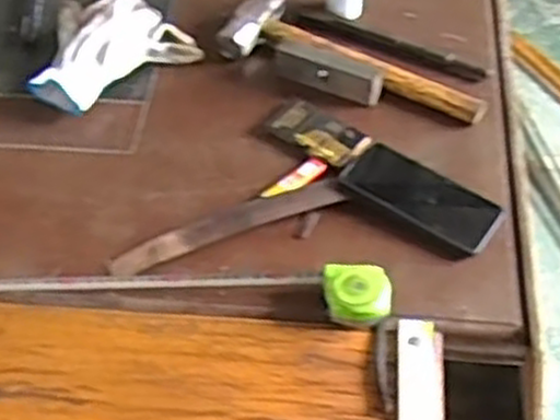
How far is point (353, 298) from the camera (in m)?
0.757
